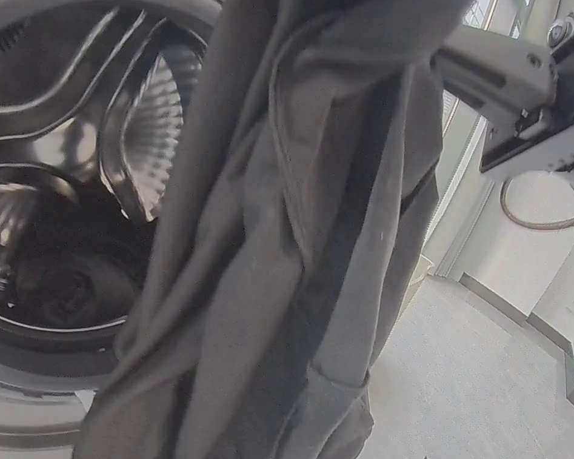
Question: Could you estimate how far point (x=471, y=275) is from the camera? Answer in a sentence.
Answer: In this image, the depth of point (x=471, y=275) is roughly 86.3 inches.

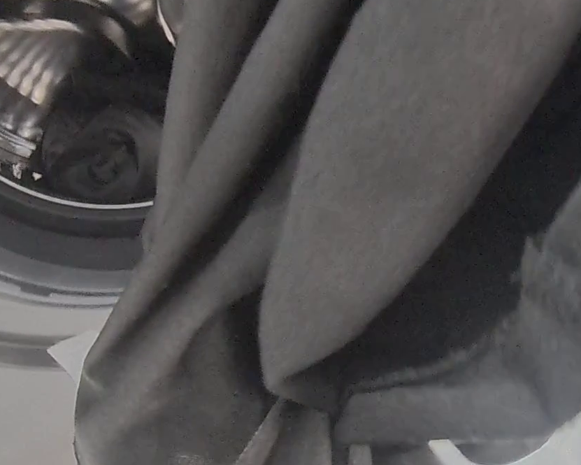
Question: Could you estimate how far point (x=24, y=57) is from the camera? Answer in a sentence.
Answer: In this image, the depth of point (x=24, y=57) is roughly 13.2 inches.

